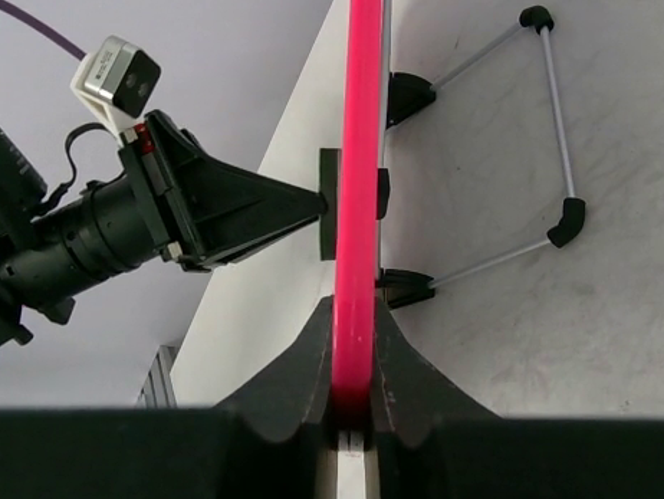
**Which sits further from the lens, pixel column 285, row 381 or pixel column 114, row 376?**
pixel column 114, row 376

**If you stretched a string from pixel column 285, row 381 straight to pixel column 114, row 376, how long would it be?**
approximately 0.766m

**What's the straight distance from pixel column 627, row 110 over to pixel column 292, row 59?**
approximately 0.487m

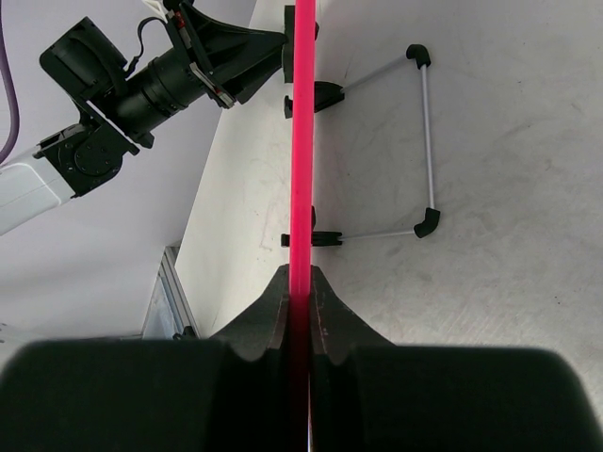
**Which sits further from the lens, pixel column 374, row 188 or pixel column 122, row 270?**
pixel column 122, row 270

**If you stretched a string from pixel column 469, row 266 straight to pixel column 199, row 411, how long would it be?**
approximately 0.263m

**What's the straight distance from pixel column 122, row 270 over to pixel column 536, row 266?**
approximately 0.774m

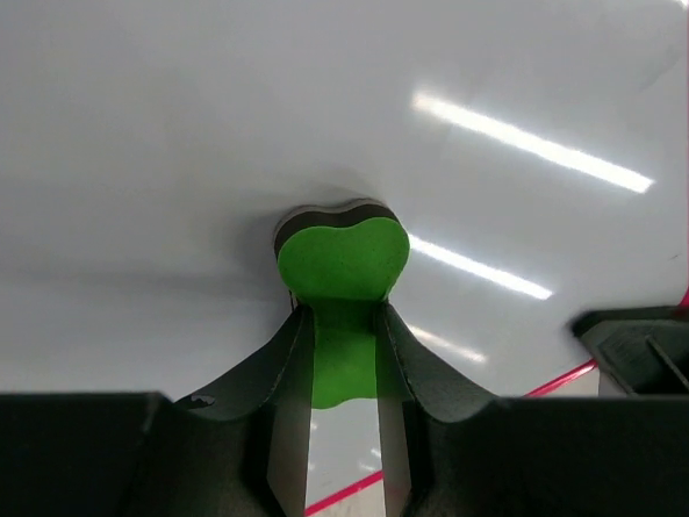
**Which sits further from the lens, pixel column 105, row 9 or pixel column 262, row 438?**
pixel column 105, row 9

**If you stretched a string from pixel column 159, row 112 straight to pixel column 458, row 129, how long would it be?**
approximately 0.085m

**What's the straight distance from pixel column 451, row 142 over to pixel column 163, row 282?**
approximately 0.099m

